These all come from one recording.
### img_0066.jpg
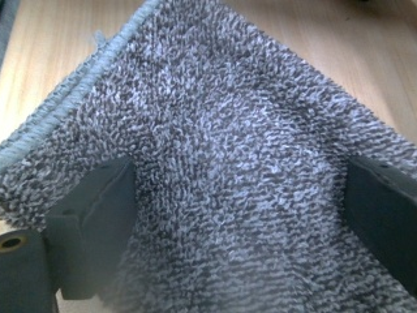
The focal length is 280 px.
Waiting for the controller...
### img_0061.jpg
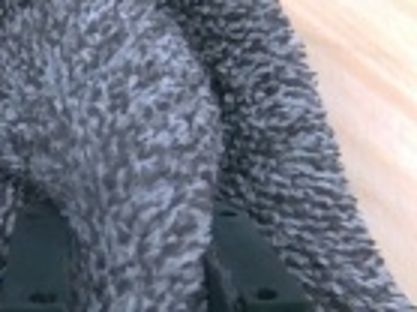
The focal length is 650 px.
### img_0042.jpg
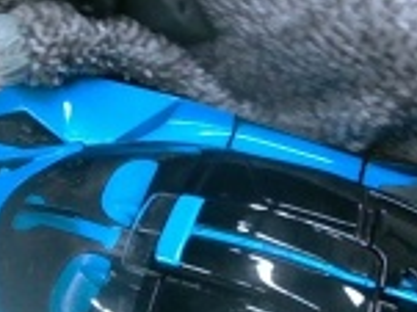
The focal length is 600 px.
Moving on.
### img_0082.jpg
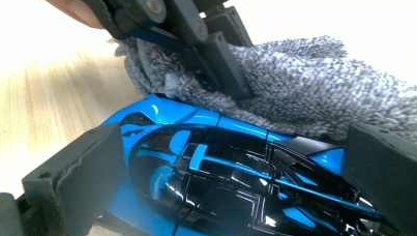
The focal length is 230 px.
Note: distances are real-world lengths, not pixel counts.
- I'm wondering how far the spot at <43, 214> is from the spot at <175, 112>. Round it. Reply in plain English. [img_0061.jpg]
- distance from the spot at <175, 112> to the spot at <43, 214> is roughly 2 cm
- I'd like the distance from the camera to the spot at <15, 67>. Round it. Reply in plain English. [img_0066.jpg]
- The depth of the spot at <15, 67> is 14 cm.
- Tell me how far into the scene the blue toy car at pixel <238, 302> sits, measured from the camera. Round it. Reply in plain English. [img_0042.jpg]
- Relative to the camera, the blue toy car at pixel <238, 302> sits at a depth of 8 cm.
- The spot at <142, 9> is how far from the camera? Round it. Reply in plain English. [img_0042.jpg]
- The range from the camera to the spot at <142, 9> is 11 cm.
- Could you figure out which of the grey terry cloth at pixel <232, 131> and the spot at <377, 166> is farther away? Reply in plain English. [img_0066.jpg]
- Of the pair the grey terry cloth at pixel <232, 131> and the spot at <377, 166>, the one farther out is the grey terry cloth at pixel <232, 131>.
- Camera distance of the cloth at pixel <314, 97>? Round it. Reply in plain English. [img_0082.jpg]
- The cloth at pixel <314, 97> lies at roughly 10 cm from the camera.
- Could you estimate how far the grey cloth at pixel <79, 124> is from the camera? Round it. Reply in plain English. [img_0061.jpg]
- The distance between the lens and the grey cloth at pixel <79, 124> is 8 cm.
